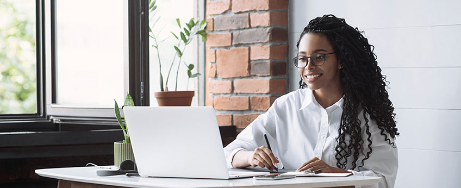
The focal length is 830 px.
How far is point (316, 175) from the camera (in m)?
2.73
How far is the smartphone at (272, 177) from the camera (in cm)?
264.7
